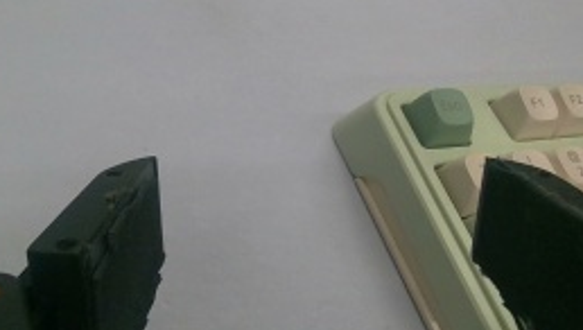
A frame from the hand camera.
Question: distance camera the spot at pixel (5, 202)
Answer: 14.5 cm

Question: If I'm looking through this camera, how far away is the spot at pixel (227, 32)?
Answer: 23.1 cm

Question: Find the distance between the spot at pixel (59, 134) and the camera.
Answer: 16.8 cm

